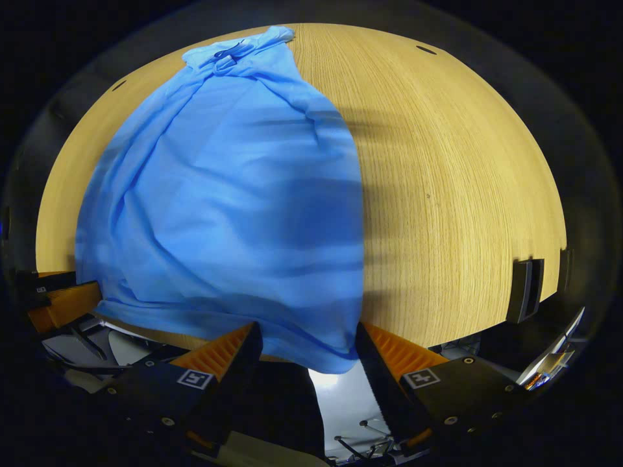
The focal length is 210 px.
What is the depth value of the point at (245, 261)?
About 12.5 cm from the camera.
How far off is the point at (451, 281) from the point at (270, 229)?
Approximately 14.2 cm.
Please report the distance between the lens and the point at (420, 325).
I'd estimate 12.6 cm.
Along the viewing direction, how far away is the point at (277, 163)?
13.7 cm, roughly.
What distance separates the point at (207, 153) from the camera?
Around 13.8 cm.
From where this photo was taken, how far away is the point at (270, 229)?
Depth: 13.0 cm.
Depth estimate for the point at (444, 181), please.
Around 14.2 cm.
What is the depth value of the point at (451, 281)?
I'd estimate 13.0 cm.
